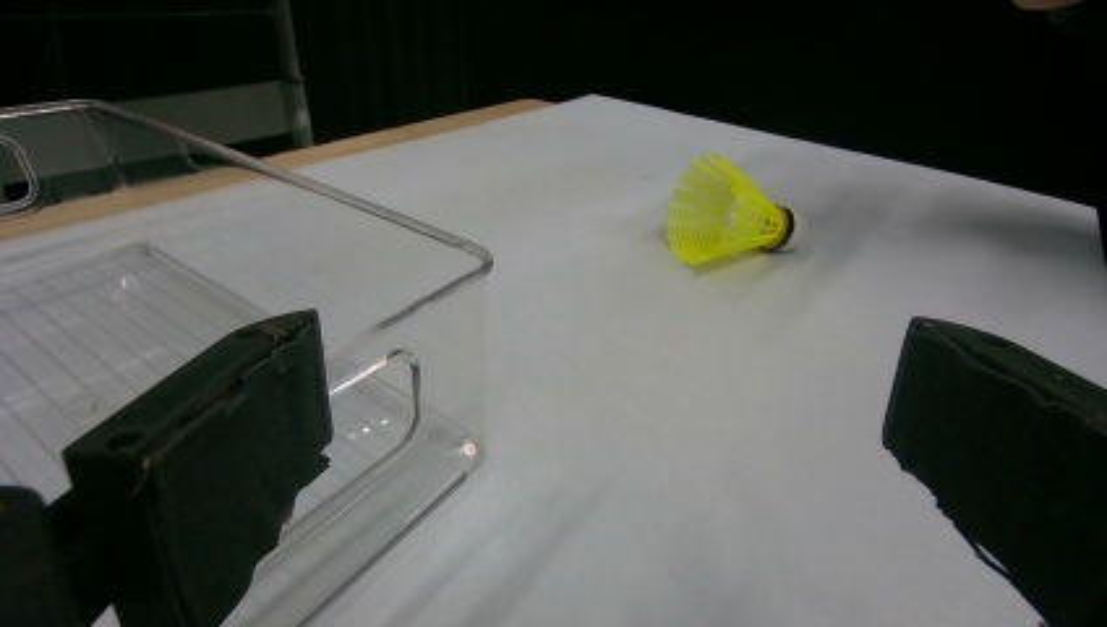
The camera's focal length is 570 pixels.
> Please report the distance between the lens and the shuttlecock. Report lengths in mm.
Roughly 324 millimetres
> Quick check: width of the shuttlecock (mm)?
Roughly 60 millimetres
